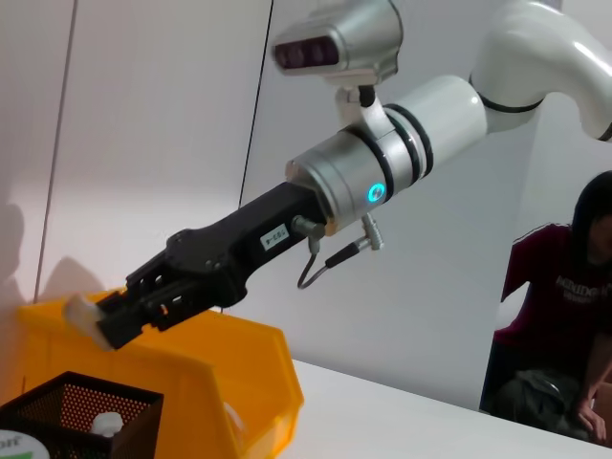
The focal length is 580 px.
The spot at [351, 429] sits 657 millimetres from the camera.
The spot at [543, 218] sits 2319 millimetres from the camera.
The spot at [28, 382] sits 487 millimetres from the camera.
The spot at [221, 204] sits 827 millimetres from the camera.
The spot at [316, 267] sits 865 millimetres from the camera.
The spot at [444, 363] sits 822 millimetres from the camera.
